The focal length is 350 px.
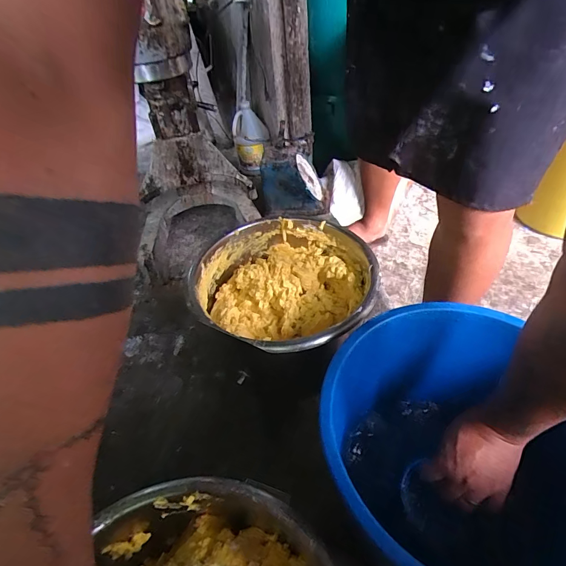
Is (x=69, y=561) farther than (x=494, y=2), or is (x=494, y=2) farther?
(x=494, y=2)

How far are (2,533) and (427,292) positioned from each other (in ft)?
2.214

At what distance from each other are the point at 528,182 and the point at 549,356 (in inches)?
10.07

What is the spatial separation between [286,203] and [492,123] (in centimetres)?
91.2

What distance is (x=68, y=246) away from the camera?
148 mm

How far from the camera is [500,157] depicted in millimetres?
415

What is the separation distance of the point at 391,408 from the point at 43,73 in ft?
2.132

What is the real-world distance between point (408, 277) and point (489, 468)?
99.9cm

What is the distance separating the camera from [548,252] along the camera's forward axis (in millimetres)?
1408

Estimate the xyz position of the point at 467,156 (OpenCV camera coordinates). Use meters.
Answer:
(0.230, -0.158, 0.436)

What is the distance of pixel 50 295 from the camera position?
142 millimetres

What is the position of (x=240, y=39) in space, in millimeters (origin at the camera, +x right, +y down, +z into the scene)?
(-167, -968, 1396)

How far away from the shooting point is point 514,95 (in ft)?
1.271

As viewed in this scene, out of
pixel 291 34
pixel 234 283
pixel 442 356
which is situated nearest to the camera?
pixel 442 356

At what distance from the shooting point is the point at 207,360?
87.0 cm

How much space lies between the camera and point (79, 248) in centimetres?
15.1

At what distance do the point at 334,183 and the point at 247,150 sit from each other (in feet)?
1.281

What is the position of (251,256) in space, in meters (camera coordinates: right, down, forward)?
(-0.073, -0.062, 0.809)

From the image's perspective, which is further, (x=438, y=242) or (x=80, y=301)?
(x=438, y=242)

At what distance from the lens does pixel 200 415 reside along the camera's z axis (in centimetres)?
77.5

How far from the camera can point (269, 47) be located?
1.170 m

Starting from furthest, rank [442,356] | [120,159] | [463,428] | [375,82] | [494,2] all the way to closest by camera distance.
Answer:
1. [442,356]
2. [375,82]
3. [463,428]
4. [494,2]
5. [120,159]

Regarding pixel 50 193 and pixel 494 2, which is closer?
pixel 50 193
